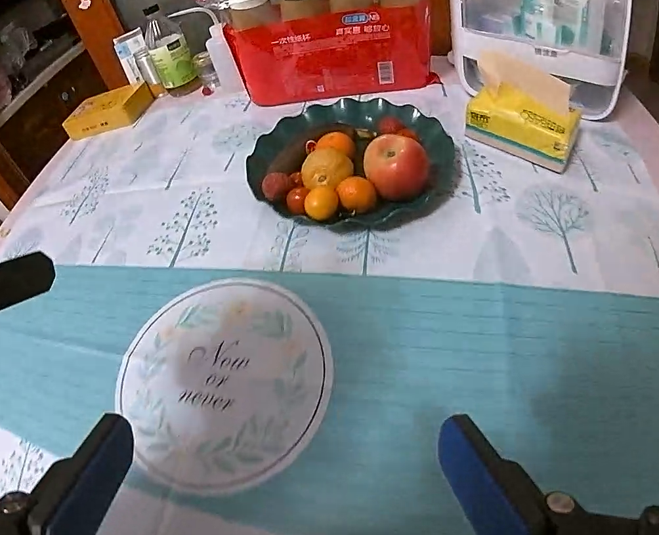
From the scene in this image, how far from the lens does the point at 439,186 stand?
1.294 ft

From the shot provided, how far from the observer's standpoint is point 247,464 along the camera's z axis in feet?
0.908

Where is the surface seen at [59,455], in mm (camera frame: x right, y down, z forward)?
(-259, 179, 291)

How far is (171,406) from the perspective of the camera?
1.033 ft

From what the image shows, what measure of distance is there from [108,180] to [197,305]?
33.6 centimetres

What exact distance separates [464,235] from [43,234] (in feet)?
1.954

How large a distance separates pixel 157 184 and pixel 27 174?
1.189 metres

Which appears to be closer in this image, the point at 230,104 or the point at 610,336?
the point at 610,336

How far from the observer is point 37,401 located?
1.086 ft

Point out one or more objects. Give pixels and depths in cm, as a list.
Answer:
- apple (394, 163): 38.1 cm
- crowded fruit bowl (442, 142): 44.9 cm
- counter (547, 326): 31.2 cm

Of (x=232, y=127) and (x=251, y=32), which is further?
(x=232, y=127)

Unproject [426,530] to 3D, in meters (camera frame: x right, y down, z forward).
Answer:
(0.073, 0.179, 0.230)

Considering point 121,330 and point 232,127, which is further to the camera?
point 232,127

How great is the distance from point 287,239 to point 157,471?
25.9 centimetres

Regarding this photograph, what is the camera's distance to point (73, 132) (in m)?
0.691

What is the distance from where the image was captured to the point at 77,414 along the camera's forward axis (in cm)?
31.7

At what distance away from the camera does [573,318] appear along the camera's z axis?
12.25 inches

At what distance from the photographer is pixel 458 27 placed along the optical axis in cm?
45.9
